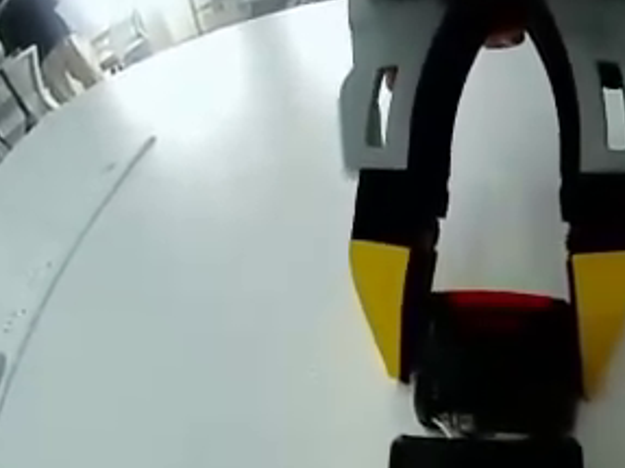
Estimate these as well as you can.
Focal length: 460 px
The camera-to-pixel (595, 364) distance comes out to 11.6 cm.
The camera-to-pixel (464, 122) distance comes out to 27.3 cm.
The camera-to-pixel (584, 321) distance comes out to 11.3 cm.
